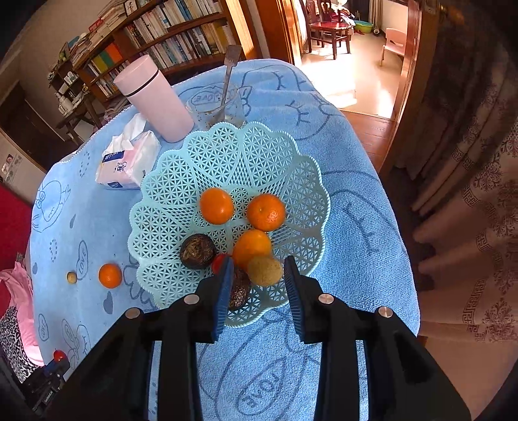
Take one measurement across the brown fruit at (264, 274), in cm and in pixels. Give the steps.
Physical span ≈ 2.8 cm
Endpoints: (262, 255), (266, 287)
Span in pixels = √((266 - 262)² + (287 - 255)²) = 32 px
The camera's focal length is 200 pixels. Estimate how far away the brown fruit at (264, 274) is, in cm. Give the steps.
Distance = focal length × physical span / span in pixels = 200 × 2.8 / 32 = 17.5 cm
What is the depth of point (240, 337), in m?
0.180
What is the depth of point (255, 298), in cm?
16.5
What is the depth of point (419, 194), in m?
0.712
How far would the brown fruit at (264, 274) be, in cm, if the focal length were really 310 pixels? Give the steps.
Distance = focal length × physical span / span in pixels = 310 × 2.8 / 32 = 27.1 cm
